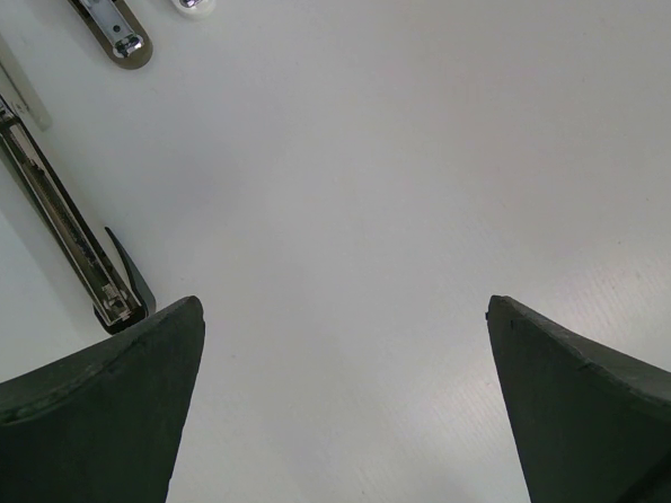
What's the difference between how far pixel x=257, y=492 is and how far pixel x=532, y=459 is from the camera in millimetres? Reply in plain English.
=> Along the optical axis, pixel x=257, y=492 is offset behind pixel x=532, y=459 by 199 mm.
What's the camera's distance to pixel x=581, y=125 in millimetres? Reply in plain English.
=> The range from the camera to pixel x=581, y=125 is 331 mm.
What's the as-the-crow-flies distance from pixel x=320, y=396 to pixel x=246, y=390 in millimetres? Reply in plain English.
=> The straight-line distance between pixel x=320, y=396 and pixel x=246, y=390 is 48 mm.
